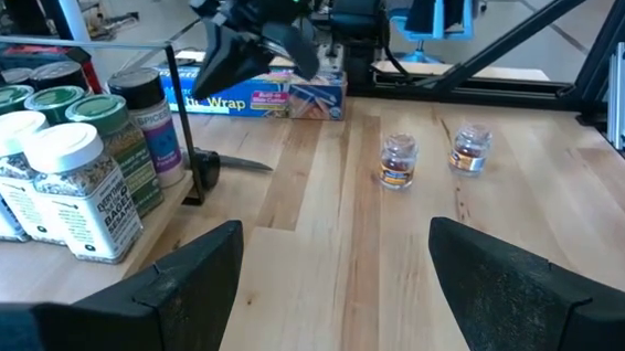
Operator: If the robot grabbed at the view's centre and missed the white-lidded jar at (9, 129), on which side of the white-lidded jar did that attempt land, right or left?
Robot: right
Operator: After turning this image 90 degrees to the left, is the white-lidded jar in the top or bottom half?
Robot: bottom
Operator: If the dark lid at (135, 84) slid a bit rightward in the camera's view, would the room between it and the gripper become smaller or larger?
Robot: smaller
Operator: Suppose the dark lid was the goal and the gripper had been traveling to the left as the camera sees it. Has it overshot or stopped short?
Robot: stopped short
